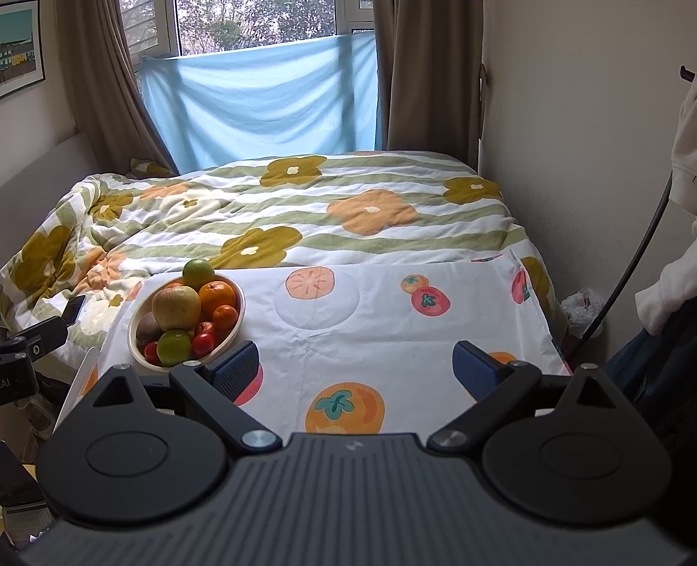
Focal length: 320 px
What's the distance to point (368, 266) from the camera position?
Depth: 0.558 m.

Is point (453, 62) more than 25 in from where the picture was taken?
yes

